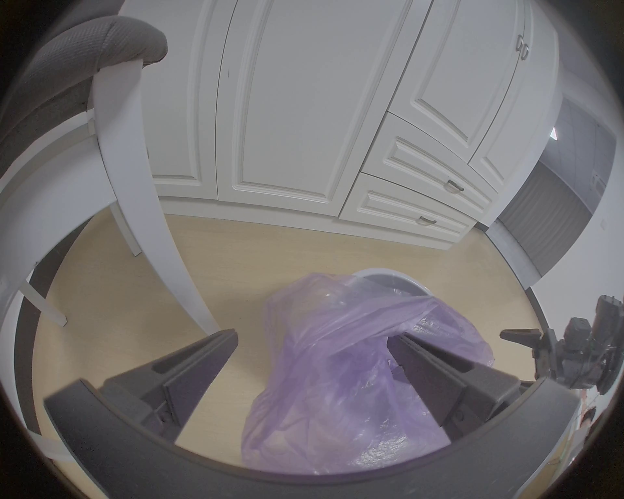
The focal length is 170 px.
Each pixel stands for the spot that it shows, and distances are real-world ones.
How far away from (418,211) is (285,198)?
516 millimetres

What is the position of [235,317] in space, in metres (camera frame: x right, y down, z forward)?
(-0.177, 0.157, 0.351)

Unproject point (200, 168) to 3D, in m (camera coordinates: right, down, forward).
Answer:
(-0.309, -0.224, 0.386)

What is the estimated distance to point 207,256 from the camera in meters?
0.434

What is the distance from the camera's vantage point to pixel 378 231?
2.200 feet

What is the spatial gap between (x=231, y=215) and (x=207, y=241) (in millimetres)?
124

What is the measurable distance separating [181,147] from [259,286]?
42.9 cm

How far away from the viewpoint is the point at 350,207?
0.555 metres

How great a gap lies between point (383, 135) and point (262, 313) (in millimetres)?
549

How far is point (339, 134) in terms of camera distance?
37.5cm

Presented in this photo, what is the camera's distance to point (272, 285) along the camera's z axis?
438 millimetres

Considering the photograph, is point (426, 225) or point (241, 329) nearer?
point (241, 329)

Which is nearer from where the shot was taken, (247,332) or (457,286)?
(247,332)

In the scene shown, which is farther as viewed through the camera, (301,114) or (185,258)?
(185,258)

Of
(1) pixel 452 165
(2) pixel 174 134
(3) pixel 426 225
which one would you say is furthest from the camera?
(3) pixel 426 225

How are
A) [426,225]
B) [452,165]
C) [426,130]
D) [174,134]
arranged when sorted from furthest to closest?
1. [426,225]
2. [452,165]
3. [426,130]
4. [174,134]

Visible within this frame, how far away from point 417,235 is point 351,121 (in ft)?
1.976

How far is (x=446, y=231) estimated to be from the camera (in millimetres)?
708

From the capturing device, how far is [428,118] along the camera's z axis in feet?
1.087

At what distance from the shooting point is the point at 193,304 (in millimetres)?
168

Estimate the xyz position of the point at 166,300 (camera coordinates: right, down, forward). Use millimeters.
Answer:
(-348, 123, 316)

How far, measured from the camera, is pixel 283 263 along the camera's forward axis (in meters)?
0.495

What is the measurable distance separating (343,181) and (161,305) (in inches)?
23.26
